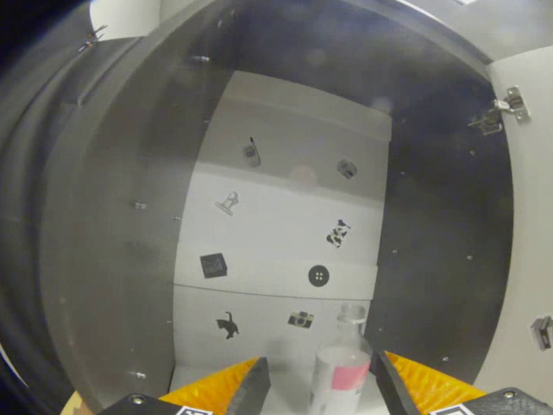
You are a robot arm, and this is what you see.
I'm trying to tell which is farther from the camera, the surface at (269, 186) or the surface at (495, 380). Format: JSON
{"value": "surface at (269, 186)"}
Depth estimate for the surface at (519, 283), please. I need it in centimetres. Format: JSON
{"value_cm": 15.7}
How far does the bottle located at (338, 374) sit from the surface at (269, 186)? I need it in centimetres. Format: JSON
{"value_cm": 34.1}
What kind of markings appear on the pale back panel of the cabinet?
The panel bears several small, dark pictures, including a cat-like figure and a camera.
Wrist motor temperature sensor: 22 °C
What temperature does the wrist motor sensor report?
The wrist motor sensor reports a temperature of 22 °C.
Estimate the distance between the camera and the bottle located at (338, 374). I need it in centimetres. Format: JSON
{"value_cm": 19.6}
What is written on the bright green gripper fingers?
The gripper fingers are not green; they are orange-yellow and black.
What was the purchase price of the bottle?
Cannot be determined from the photo.
